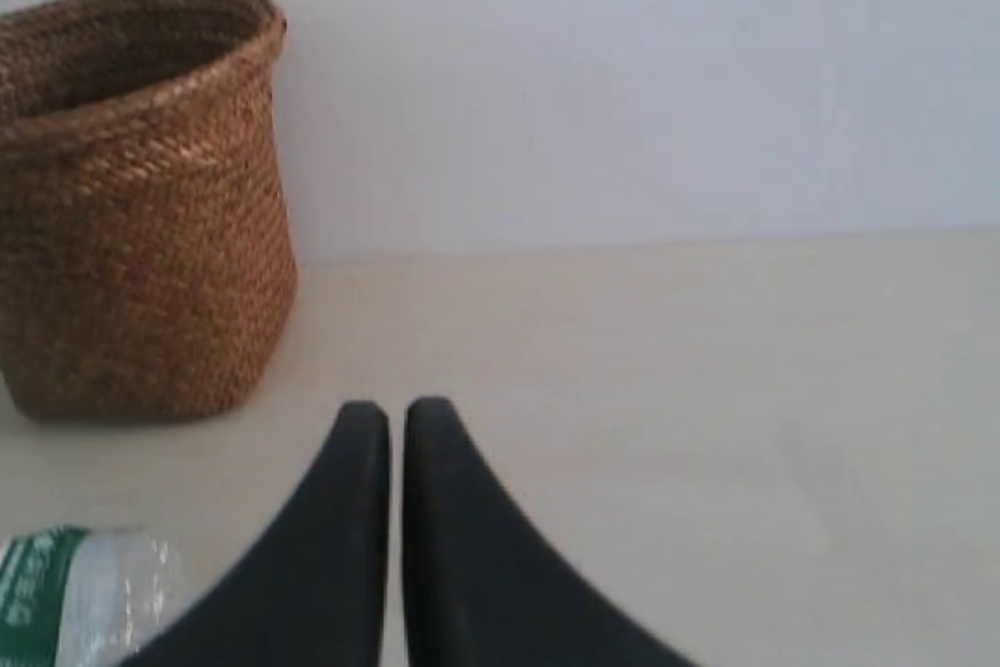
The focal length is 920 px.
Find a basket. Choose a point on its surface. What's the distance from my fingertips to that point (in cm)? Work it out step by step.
Where the fingertips would meet: pixel (397, 465), depth ≈ 12.0 cm
Basket: pixel (79, 146), depth ≈ 46.3 cm
Ahead = object depth - fingertip depth = 46.3 - 12.0 = 34.3 cm
Right of the fingertips ≈ -16.2 cm
Down from the fingertips ≈ -7.0 cm
Straight-line distance = sqrt(ahead^2 + right^2 + down^2) = sqrt(34.3^2 + (-16.2)^2 + (-7.0)^2) = 38.6 cm
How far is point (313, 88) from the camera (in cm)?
71.0
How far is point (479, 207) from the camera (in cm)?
74.5
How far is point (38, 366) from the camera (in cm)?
59.2
